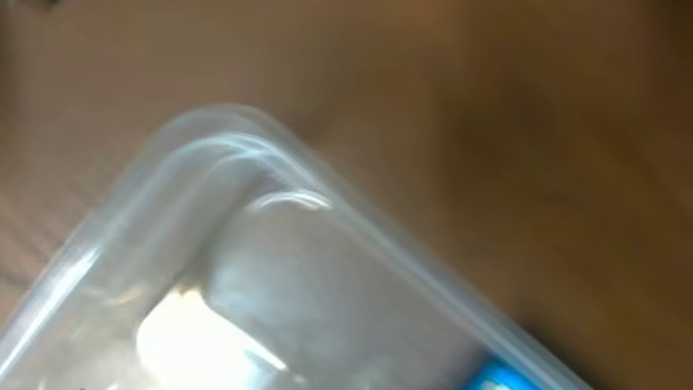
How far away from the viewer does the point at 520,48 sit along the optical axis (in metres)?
0.235

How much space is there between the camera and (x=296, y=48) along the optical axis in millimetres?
239

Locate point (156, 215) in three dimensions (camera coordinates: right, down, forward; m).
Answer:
(-0.081, 0.009, 0.244)

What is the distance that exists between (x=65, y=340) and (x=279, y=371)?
0.095 metres

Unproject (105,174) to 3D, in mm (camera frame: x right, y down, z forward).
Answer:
(-102, -8, 244)

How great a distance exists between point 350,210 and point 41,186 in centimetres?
13.3

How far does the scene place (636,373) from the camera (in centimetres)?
23.9

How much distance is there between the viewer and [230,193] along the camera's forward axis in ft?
0.795

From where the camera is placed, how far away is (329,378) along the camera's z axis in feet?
0.803

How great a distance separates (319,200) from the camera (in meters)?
0.241

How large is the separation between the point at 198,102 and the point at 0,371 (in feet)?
0.491

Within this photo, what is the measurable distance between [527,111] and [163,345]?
7.30 inches

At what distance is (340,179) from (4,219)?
14.6cm

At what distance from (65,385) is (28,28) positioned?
0.504ft

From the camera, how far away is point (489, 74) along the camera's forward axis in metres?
0.236

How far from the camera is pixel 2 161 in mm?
246

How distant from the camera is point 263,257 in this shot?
243mm

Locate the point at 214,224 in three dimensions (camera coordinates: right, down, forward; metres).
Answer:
(-0.056, 0.013, 0.243)
